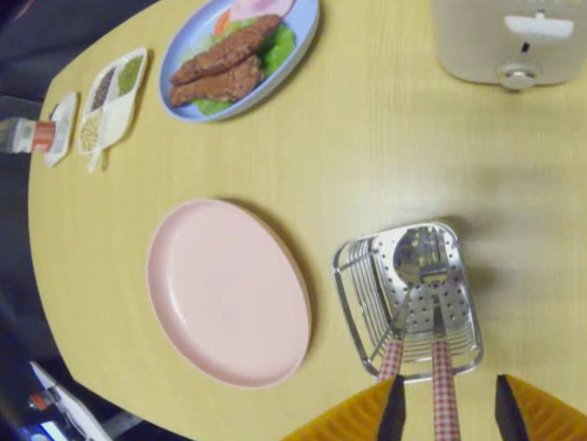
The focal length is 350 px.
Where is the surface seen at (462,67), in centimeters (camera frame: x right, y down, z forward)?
(11.5, -13.8, 21.9)

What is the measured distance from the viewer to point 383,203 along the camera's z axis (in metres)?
0.279

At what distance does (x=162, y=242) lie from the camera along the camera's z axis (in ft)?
1.177

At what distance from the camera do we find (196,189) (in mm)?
370

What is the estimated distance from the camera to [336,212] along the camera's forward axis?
0.298m

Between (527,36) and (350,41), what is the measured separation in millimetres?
202

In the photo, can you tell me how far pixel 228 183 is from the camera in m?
0.350

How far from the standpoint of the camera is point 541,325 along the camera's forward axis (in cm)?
21.9

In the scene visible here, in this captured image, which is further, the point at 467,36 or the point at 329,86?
the point at 329,86

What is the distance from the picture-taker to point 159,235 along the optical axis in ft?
1.164

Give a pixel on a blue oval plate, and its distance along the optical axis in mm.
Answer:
(302,11), 307 mm

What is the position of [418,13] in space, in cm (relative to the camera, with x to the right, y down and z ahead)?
(9.3, -23.5, 27.0)

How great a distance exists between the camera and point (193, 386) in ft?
1.296

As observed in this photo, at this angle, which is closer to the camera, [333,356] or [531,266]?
[531,266]

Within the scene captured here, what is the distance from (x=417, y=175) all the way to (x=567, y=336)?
20.9 centimetres

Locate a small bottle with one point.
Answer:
(15, 135)

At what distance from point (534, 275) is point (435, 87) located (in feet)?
0.670

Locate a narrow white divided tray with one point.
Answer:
(114, 102)

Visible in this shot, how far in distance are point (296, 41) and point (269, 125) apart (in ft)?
0.337

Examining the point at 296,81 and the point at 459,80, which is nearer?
the point at 459,80
